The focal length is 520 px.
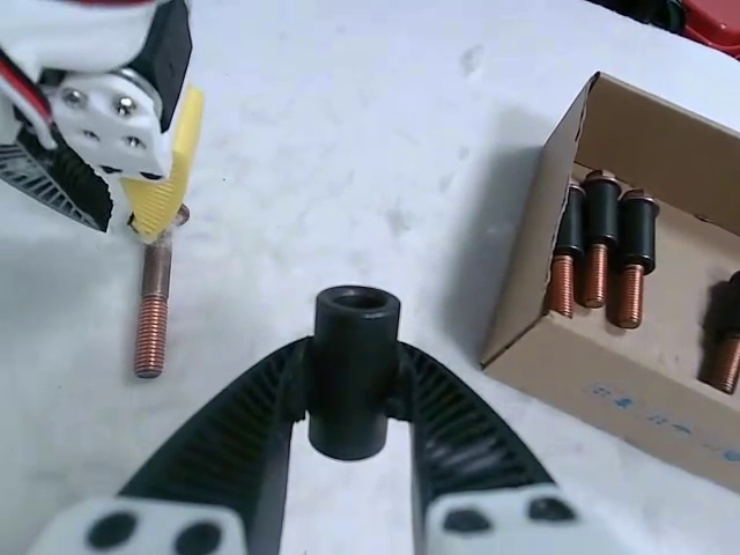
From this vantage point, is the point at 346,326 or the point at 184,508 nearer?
the point at 184,508

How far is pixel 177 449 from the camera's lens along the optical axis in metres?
0.092

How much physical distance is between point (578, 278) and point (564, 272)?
0.075 feet

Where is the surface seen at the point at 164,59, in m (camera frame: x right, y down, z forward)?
(-0.046, -0.048, 0.121)

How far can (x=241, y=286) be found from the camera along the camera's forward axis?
214 millimetres

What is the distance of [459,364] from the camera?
0.684 ft

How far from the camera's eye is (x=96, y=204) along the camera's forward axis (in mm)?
180

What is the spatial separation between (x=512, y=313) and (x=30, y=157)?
0.162m

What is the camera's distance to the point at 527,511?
77 mm

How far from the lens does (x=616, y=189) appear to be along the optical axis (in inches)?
9.27

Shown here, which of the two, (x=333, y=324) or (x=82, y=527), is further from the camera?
(x=333, y=324)

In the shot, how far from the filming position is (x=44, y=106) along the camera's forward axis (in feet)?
0.377

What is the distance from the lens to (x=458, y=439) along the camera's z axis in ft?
0.317

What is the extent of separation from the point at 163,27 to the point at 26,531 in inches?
5.83

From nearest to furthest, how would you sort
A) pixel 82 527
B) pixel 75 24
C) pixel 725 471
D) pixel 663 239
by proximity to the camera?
pixel 82 527
pixel 75 24
pixel 725 471
pixel 663 239

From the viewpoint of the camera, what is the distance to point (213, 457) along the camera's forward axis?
0.090 m

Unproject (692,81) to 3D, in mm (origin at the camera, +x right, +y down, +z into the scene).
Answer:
(211, -121, 338)

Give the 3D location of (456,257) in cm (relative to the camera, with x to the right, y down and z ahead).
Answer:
(4.2, -0.6, 23.9)

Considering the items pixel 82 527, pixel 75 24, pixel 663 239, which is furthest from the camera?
pixel 663 239

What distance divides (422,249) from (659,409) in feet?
0.367

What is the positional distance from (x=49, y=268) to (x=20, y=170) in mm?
59

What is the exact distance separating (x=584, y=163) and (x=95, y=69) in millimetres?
222

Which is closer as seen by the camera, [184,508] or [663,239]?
[184,508]
